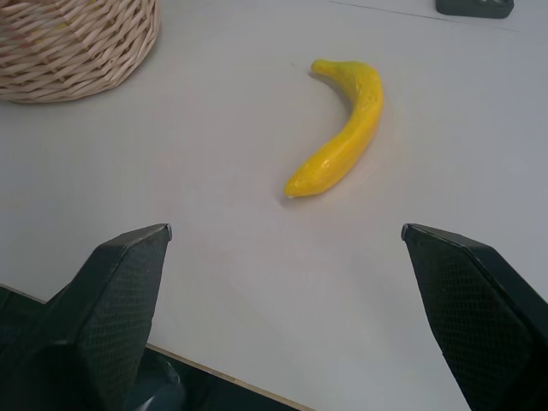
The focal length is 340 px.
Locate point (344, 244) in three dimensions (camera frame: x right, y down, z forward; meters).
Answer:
(0.053, 0.029, 0.237)

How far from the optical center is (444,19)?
13.91 inches

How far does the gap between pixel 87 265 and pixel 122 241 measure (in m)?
0.012

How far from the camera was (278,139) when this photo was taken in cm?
29.0

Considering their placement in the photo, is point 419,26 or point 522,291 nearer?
point 522,291

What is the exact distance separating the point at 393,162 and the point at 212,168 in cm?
14.6

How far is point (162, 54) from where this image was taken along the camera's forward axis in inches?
14.07

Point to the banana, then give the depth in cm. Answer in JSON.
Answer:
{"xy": [354, 139], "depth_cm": 25.2}

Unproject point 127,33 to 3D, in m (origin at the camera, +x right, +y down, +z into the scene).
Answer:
(-0.130, -0.156, 0.308)

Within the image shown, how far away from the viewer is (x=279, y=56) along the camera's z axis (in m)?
0.343

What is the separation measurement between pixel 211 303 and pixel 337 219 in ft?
0.351

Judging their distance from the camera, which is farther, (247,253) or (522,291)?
(247,253)

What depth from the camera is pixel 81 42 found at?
0.912 feet

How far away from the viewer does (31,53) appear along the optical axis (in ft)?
0.880

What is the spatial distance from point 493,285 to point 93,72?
0.336m

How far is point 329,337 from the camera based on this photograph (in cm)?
20.5

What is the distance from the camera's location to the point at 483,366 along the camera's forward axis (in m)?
0.066

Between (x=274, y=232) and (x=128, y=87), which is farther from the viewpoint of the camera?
(x=128, y=87)
